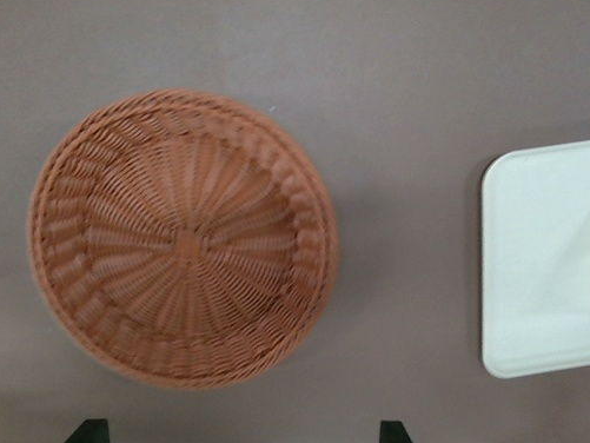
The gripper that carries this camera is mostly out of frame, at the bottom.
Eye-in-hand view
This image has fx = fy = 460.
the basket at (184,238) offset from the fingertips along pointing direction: 324 mm
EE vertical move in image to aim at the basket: up
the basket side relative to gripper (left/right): left
